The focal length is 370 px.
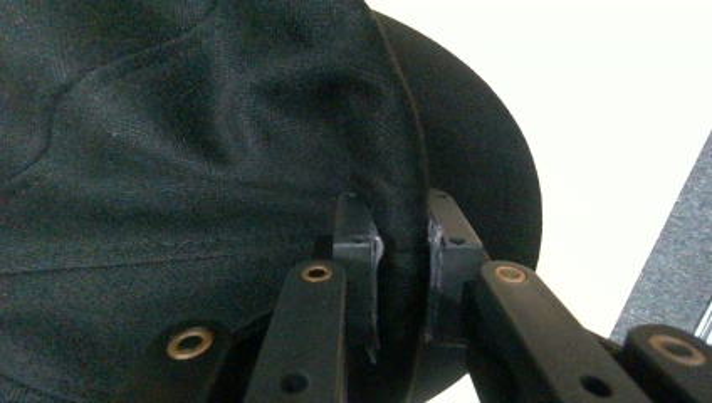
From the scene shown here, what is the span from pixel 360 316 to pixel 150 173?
0.104 m

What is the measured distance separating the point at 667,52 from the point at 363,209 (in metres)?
0.228

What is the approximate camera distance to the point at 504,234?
152 millimetres

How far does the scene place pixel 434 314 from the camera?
0.283 feet

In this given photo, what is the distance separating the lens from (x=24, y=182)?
0.473ft

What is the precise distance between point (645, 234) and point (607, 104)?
7.7 cm

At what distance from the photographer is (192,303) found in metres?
0.138

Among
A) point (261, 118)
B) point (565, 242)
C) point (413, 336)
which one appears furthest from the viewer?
point (565, 242)

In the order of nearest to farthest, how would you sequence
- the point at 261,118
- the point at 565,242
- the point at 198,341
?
the point at 198,341
the point at 261,118
the point at 565,242

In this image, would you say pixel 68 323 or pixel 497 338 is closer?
pixel 497 338

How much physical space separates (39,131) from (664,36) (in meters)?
0.318

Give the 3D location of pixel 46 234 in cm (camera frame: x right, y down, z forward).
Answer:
(-11.9, 1.3, 13.9)

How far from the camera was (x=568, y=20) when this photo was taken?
210 millimetres

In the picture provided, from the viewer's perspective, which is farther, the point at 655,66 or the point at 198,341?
the point at 655,66

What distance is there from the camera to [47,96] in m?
0.136

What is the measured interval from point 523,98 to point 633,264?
0.113m

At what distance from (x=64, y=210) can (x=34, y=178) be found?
0.019 meters

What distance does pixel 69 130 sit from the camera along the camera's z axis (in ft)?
0.458

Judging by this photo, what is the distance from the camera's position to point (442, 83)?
14.7cm

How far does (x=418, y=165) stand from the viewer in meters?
0.096

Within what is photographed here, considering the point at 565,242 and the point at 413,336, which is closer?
the point at 413,336

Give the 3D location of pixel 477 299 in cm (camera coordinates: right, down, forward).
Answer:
(2.5, 2.0, 7.4)

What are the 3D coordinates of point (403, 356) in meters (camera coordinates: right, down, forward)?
(0.013, 0.040, 0.094)
